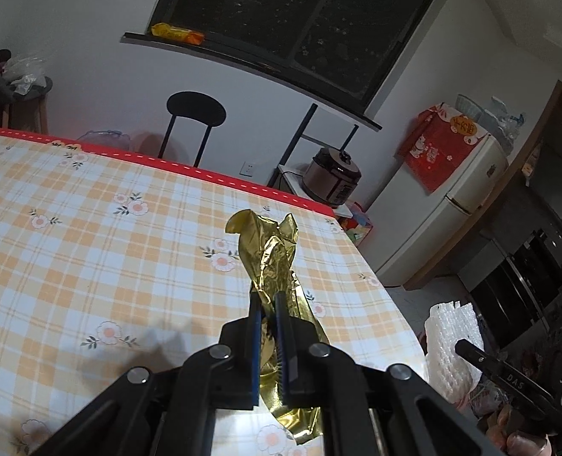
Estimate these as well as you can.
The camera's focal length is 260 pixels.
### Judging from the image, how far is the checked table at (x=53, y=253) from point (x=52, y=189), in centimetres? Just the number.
15.1

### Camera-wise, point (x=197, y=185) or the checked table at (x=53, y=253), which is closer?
checked table at (x=53, y=253)

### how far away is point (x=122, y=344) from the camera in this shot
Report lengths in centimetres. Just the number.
23.8

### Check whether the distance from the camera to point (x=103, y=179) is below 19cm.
no

